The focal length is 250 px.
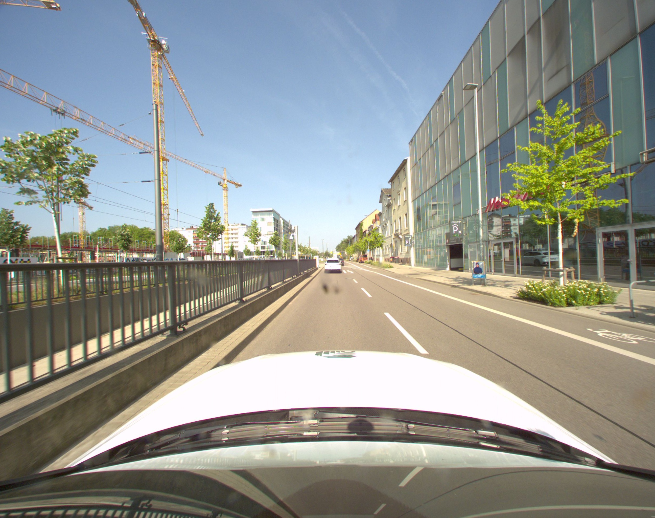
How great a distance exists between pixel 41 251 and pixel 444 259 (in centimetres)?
6012

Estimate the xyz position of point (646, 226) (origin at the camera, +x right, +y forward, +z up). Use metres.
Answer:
(11.25, 8.78, 1.09)

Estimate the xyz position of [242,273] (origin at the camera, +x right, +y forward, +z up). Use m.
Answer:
(-2.21, 6.08, -0.38)

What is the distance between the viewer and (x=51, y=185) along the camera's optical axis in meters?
8.19

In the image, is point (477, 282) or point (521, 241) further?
point (521, 241)

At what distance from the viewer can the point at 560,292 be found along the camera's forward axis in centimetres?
753

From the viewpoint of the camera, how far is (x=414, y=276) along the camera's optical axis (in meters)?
20.9

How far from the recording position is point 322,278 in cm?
1963

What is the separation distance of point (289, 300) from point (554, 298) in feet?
27.9

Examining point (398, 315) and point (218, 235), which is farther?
point (218, 235)

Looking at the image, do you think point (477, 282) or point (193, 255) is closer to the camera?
point (477, 282)

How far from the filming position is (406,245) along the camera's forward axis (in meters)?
34.5

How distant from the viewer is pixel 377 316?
21.4 feet

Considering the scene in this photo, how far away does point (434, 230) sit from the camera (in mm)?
27266

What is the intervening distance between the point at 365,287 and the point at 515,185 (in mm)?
7650

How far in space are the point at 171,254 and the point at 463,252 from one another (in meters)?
72.3

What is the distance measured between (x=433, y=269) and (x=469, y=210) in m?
7.81

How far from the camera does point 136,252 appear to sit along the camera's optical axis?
2168 inches

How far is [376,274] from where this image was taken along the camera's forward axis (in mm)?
24721

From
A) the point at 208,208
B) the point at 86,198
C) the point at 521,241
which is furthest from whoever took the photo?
the point at 208,208

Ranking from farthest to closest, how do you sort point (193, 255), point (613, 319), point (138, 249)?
point (193, 255)
point (138, 249)
point (613, 319)

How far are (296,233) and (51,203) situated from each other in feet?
32.7

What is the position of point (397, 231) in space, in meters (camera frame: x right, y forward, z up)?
(10.74, 40.46, 4.23)
